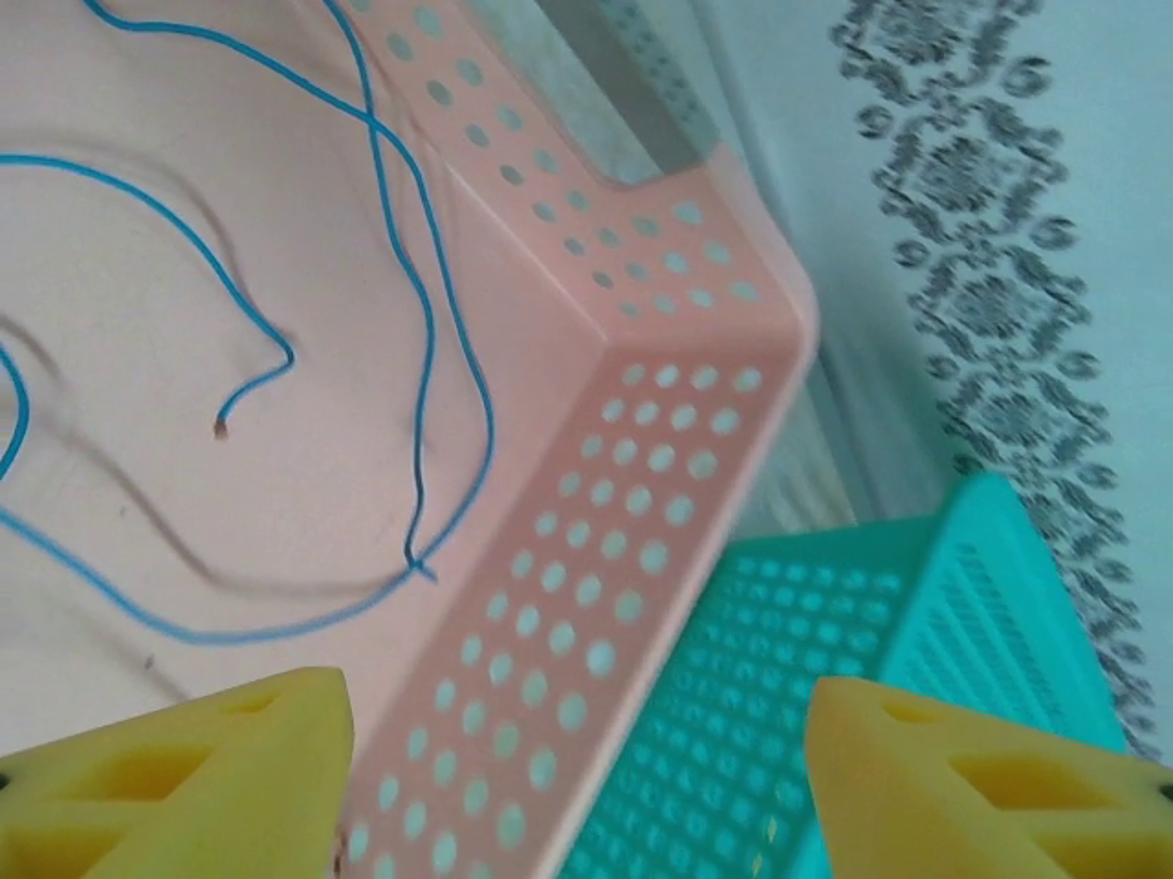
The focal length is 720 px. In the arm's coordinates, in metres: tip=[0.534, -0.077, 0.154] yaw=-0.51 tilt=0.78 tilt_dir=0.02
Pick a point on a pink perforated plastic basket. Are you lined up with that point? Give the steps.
Pink perforated plastic basket: pixel (669, 279)
Spot straight below the gripper: (260, 537)
Gap right in the picture ~ 0.104 m
Gap up in the picture ~ 0.073 m
Picture right, in the arm's axes = (cos(yaw), sin(yaw)) = (cos(-0.51), sin(-0.51)) = (0.873, -0.488)
Picture up, in the arm's axes = (-sin(yaw), cos(yaw)) = (0.488, 0.873)
Move = gap right * picture right + gap up * picture up = 0.104 * (0.873, -0.488) + 0.073 * (0.488, 0.873) = (0.126, 0.013) m
New position = tip + move = (0.534, -0.077) + (0.126, 0.013) = (0.660, -0.064) m
Length of the move = sqrt(0.126**2 + 0.013**2) = 0.127 m
Lined up (within 0.02 m)? 0.127 >= 0.02, so no
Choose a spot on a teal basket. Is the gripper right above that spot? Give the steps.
Teal basket: pixel (719, 810)
Spot straight below the gripper: (260, 537)
Gap right in the picture ~ 0.109 m
Gap up in the picture ~ -0.088 m
Picture right, in the arm's axes = (cos(yaw), sin(yaw)) = (cos(-0.51), sin(-0.51)) = (0.873, -0.488)
Picture up, in the arm's axes = (-sin(yaw), cos(yaw)) = (0.488, 0.873)
Move = gap right * picture right + gap up * picture up = 0.109 * (0.873, -0.488) + (-0.088) * (0.488, 0.873) = (0.052, -0.130) m
New position = tip + move = (0.534, -0.077) + (0.052, -0.130) = (0.586, -0.207) m
Length of the move = sqrt(0.052**2 + (-0.130)**2) = 0.140 m
Lined up (within 0.02 m)? 0.140 >= 0.02, so no
